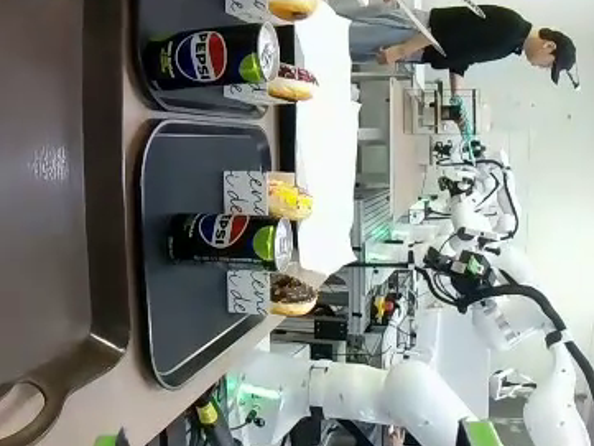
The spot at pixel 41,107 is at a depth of 0.38 m.
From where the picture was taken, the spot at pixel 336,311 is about 2.88 m away.
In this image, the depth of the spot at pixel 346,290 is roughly 2.85 m.
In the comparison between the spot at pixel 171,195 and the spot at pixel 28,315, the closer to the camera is the spot at pixel 28,315.
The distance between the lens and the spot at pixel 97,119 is 0.43 m.
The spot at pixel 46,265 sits 0.39 m from the camera.
